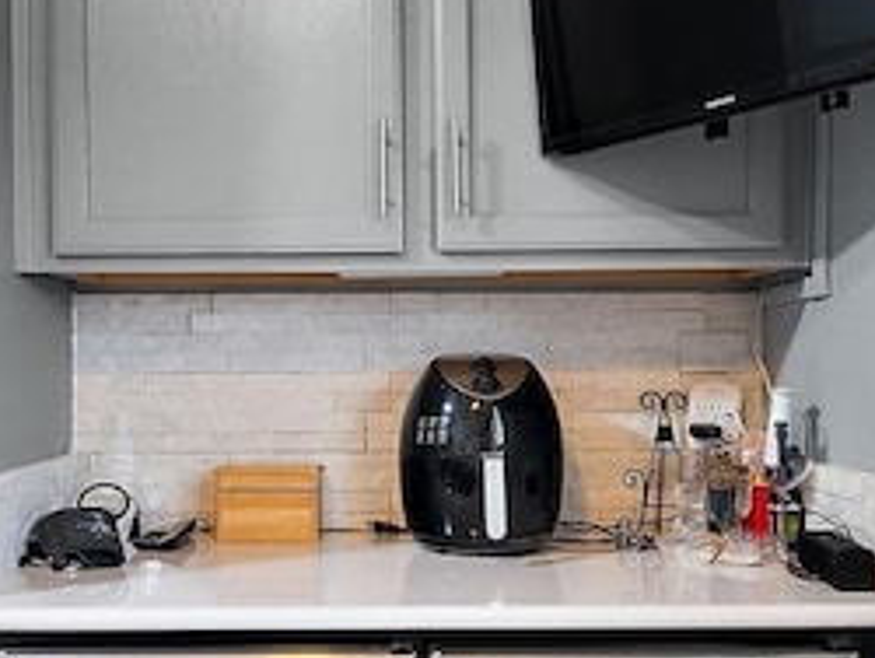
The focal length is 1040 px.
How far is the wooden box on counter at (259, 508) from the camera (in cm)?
212.9
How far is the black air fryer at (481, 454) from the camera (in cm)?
190.5
